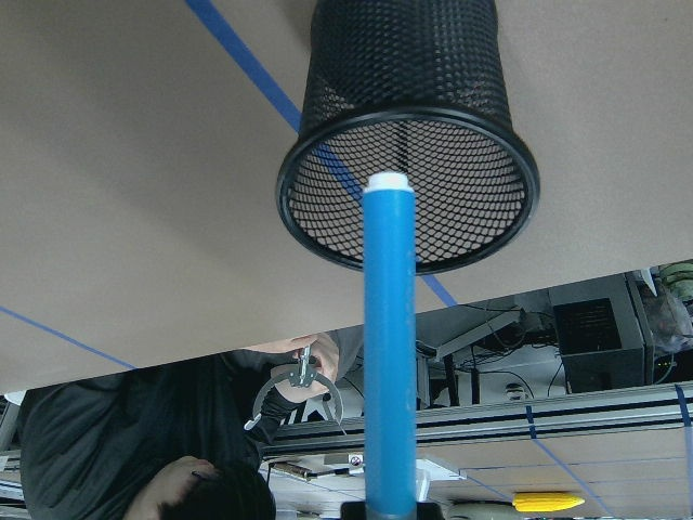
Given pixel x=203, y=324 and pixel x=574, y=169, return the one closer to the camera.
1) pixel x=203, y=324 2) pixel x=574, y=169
2
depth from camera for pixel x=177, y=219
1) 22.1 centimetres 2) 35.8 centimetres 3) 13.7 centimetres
2
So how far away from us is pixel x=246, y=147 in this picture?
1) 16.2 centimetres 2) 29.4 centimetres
2
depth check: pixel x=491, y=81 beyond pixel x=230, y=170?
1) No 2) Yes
1
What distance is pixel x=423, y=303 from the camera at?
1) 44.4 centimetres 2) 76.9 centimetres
1
